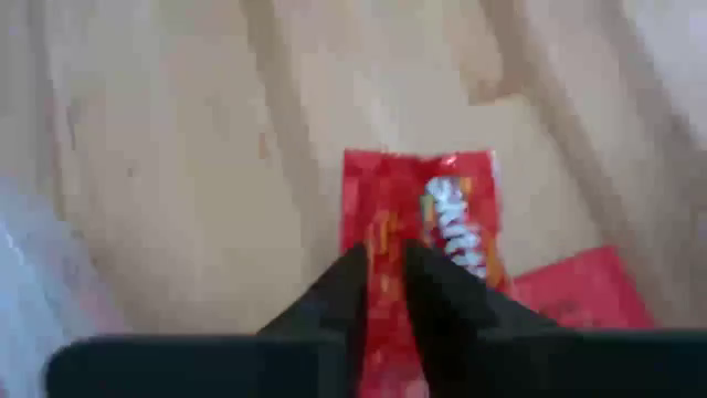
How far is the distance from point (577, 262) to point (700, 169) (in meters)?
0.072

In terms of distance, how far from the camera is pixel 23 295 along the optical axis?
14.2cm

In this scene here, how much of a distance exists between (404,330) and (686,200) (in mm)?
133

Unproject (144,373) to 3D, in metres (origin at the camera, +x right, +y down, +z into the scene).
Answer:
(-0.021, 0.017, 0.035)

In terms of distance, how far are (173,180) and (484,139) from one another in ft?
0.445

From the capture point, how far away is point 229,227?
0.148 meters

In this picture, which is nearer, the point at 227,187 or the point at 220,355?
the point at 220,355

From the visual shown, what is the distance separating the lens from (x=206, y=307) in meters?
0.141

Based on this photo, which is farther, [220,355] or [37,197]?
[37,197]

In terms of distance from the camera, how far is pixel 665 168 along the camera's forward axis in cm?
15.4

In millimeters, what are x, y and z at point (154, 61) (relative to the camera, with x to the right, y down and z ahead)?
(-93, -65, 166)

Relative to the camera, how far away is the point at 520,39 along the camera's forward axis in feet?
0.554

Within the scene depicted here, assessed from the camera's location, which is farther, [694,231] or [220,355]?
[694,231]

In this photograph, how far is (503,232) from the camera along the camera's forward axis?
0.478 feet

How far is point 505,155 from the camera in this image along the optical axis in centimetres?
15.5

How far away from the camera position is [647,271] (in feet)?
0.471

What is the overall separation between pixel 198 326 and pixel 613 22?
23.2cm
